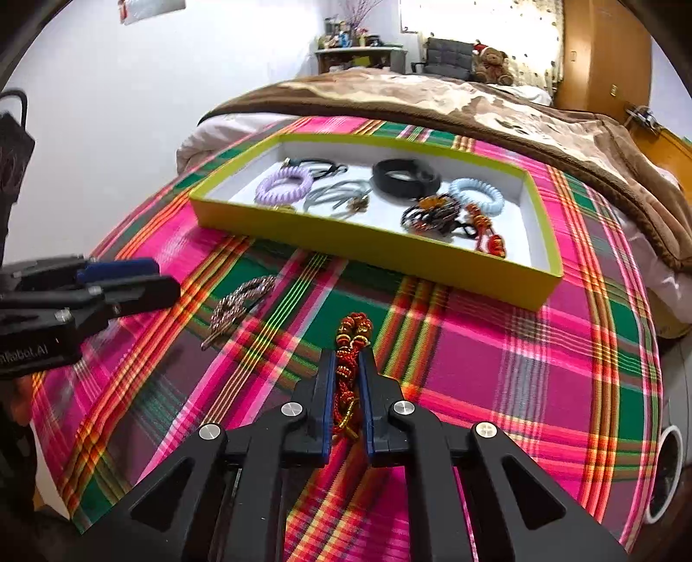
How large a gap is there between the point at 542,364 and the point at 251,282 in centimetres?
18.3

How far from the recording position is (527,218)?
0.183 metres

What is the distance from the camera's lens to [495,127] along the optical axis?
571 mm

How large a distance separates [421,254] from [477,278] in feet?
0.116

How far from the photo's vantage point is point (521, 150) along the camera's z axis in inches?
14.33

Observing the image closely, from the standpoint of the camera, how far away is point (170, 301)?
0.117 meters

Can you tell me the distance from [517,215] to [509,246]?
52 mm

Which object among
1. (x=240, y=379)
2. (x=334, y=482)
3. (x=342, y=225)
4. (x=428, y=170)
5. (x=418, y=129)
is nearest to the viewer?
(x=334, y=482)

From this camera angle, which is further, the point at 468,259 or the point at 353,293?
the point at 353,293

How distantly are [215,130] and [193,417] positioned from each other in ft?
2.421

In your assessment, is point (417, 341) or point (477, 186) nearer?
point (417, 341)

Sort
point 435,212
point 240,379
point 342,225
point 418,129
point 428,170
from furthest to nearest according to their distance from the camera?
point 418,129
point 428,170
point 435,212
point 342,225
point 240,379

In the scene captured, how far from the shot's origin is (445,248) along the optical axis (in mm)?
131

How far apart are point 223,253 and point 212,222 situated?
0.122 feet

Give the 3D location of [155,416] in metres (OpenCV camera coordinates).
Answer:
(-0.105, 0.070, 0.109)

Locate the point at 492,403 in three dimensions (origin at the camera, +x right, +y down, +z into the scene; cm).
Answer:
(7.3, 5.6, 10.8)

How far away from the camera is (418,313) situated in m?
0.144

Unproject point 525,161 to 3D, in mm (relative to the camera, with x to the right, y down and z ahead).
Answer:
(251, -178, 273)

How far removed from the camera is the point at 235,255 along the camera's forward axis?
184 millimetres

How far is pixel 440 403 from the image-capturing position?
4.40 inches

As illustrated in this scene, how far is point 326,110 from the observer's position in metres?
0.509

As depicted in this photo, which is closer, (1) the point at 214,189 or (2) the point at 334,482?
(2) the point at 334,482

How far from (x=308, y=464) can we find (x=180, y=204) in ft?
0.947
